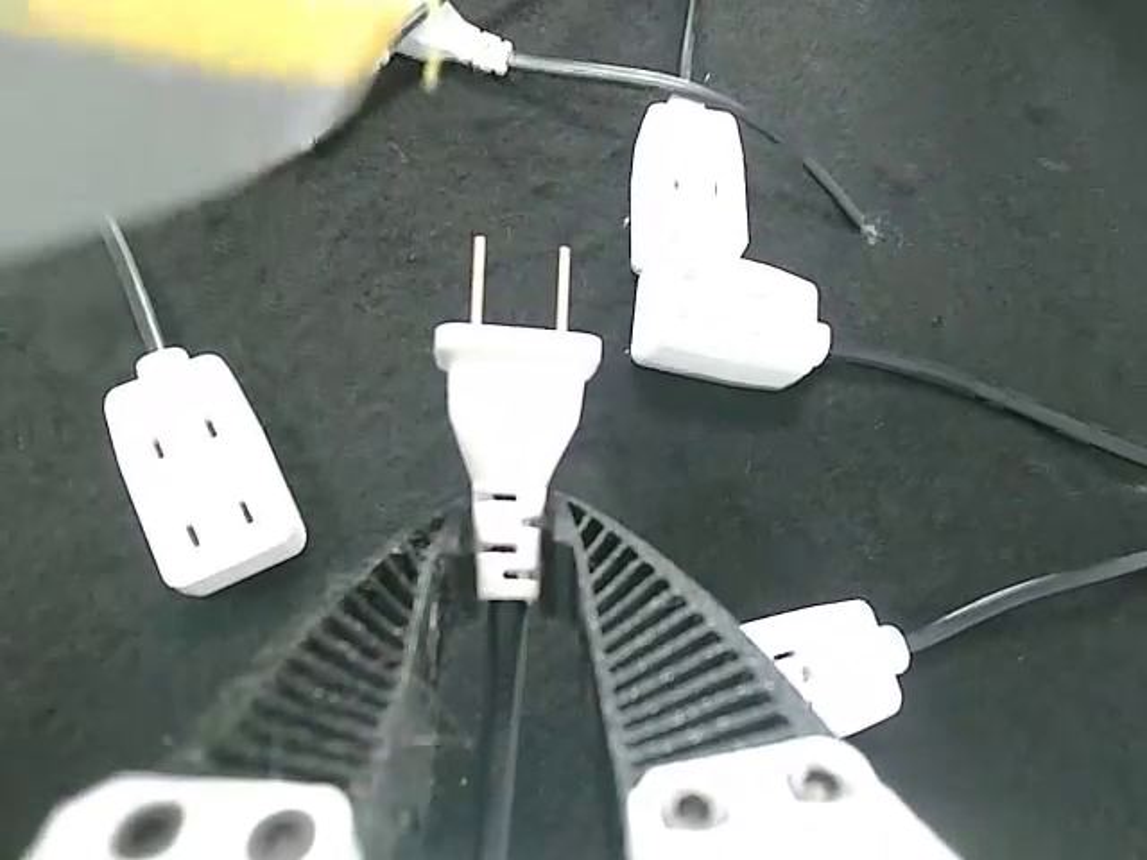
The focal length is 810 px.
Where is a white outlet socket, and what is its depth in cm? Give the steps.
Position in the image: (201, 477)
Edge pixels: (150, 353), (244, 578)
Apparent span = √((244 - 150)² + (578 - 353)²) = 244 px
Real span ≈ 5.9 cm
Distance from the camera = focal length × real span / apparent span = 810 × 5.9 / 244 = 19.6 cm
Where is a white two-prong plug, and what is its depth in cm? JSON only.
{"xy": [517, 375], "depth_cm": 12.9}
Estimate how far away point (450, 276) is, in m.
0.233
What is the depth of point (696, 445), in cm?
23.0
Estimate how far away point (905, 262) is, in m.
0.264
